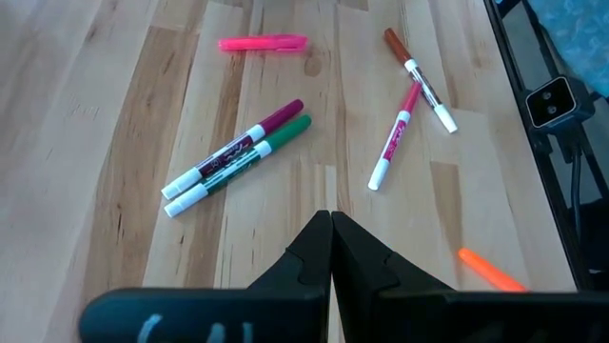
is the spot at pixel (216, 238) behind the spot at pixel (438, 191) depth-wise
A) Yes
B) No
=> B) No
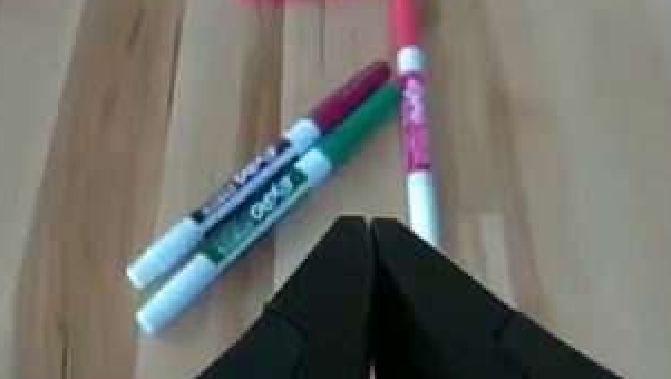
is the spot at pixel (304, 355) behind the spot at pixel (217, 105) depth-wise
A) No
B) Yes
=> A) No
